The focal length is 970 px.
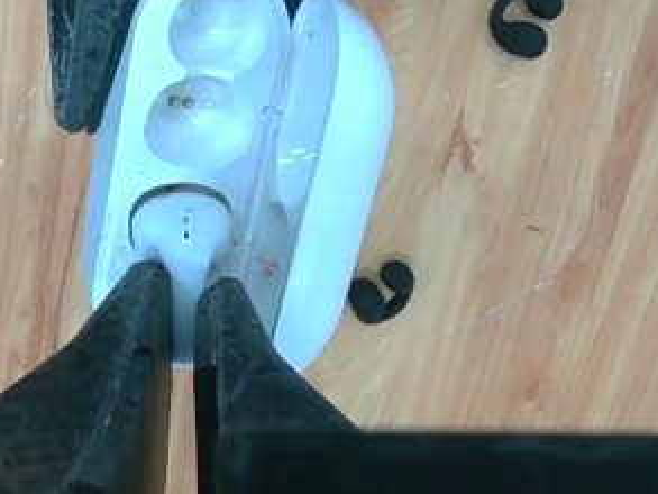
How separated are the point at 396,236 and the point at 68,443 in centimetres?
29.3

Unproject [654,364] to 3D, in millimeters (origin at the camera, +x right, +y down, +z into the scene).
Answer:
(131, 47, 415)

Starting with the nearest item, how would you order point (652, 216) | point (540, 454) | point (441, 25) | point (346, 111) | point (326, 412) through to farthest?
point (540, 454), point (326, 412), point (346, 111), point (441, 25), point (652, 216)

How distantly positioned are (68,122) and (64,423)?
79mm

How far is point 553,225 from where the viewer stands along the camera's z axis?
381 mm

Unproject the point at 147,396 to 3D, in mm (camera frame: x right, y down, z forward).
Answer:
(-19, 15, 98)

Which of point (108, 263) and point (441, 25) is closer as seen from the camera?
point (108, 263)

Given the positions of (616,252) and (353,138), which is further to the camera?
(616,252)

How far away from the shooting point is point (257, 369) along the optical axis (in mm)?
102

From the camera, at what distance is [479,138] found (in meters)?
0.361

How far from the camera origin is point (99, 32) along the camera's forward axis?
5.42 inches

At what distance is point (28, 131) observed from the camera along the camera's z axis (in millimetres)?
327

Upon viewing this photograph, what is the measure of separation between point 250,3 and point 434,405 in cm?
28.6

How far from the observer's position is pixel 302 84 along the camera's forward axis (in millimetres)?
138

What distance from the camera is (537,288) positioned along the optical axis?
1.280 ft

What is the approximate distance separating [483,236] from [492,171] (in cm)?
2.6

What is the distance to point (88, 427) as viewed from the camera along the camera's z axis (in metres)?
0.086

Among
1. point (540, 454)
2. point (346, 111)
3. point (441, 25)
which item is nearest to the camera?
point (540, 454)

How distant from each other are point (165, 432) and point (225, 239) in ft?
0.118

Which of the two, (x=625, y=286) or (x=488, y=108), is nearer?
(x=488, y=108)

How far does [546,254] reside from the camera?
0.385 meters

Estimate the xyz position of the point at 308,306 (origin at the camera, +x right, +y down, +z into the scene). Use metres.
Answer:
(-0.003, 0.008, 0.142)

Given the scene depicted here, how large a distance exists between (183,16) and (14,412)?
69 mm
